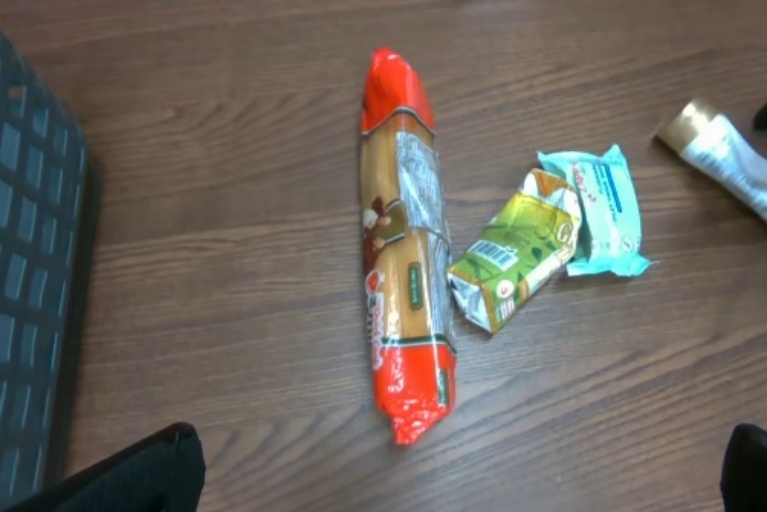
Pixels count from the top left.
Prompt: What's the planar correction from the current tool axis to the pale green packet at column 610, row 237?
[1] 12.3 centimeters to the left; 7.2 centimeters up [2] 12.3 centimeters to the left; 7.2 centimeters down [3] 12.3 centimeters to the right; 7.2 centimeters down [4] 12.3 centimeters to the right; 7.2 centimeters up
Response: 3

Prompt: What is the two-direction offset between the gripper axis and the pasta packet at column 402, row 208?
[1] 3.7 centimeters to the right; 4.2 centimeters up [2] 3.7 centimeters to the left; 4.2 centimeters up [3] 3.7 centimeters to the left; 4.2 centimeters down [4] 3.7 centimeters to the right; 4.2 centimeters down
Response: 3

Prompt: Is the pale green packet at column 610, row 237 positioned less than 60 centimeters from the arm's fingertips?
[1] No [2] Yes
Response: 2

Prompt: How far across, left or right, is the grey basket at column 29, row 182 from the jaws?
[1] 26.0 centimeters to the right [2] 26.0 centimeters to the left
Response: 2

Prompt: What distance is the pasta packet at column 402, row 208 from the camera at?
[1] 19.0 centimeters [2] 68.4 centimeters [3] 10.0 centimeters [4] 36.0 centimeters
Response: 4

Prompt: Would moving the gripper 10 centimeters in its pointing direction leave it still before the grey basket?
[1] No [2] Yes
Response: 2

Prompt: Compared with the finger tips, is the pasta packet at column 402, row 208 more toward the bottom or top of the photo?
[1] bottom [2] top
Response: 2

